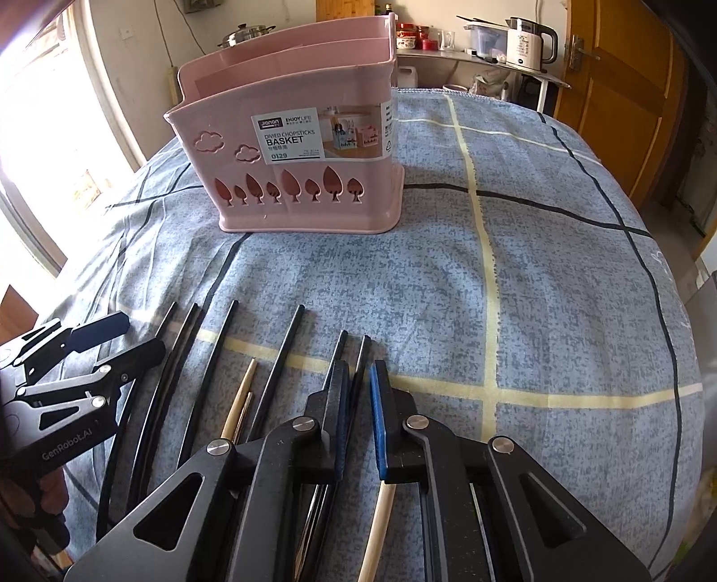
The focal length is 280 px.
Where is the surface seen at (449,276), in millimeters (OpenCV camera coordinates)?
(53, -13, 151)

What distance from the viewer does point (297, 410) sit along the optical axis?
4.77 inches

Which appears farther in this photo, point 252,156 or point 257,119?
point 252,156

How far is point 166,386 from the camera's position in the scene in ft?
0.433

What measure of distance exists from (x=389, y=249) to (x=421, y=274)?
2.7 centimetres

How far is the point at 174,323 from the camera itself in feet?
0.510

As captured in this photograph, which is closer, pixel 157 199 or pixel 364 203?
pixel 364 203

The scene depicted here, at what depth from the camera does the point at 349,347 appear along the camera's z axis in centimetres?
13.6

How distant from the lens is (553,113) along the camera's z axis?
2.597 feet

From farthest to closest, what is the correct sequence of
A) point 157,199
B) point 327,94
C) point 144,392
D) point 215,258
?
point 157,199
point 215,258
point 144,392
point 327,94

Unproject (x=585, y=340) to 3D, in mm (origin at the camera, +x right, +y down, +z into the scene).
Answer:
(132, 23, 117)

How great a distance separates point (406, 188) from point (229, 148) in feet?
0.442

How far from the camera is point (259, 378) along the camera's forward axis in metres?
0.132

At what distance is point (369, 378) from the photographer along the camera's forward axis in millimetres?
115

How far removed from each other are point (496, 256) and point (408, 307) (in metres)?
0.069

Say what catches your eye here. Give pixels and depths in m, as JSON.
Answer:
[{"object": "black chopstick", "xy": [361, 354], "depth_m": 0.132}, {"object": "basket", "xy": [291, 179], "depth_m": 0.159}]

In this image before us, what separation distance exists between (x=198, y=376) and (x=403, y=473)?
0.412ft

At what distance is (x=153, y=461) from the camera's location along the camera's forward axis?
0.106m
